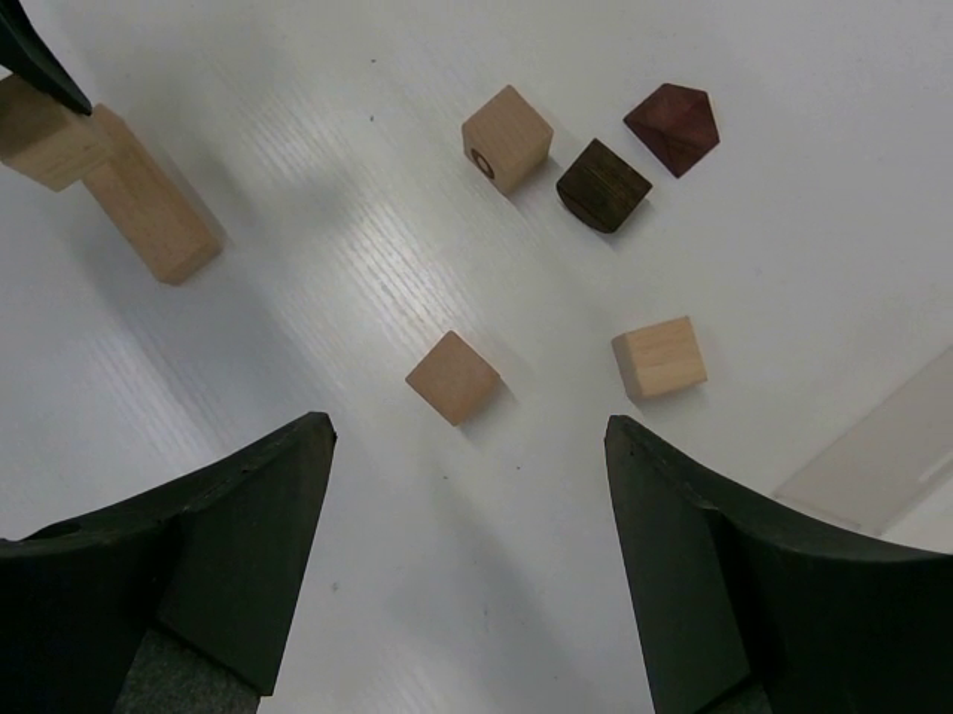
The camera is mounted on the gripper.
**Question:** In image coordinates where x increases rightward, what sign, negative or positive, does the horizontal displacement from the pale cube @ <658, 359> to the tan cube @ <453, 377> have?
**Answer:** negative

**Question:** Does hugging the left side of the frame give less or more clearance from the dark reddish house-shaped block @ <673, 130> than hugging the right side?
**Answer:** more

**Question:** Of right or left, which half of the picture lacks the dark reddish house-shaped block @ <673, 130>?
**Answer:** left

**Question:** Swinging the camera right or left would put the pale cube @ <658, 359> farther from the centre of view. Which is it?
**Answer:** left

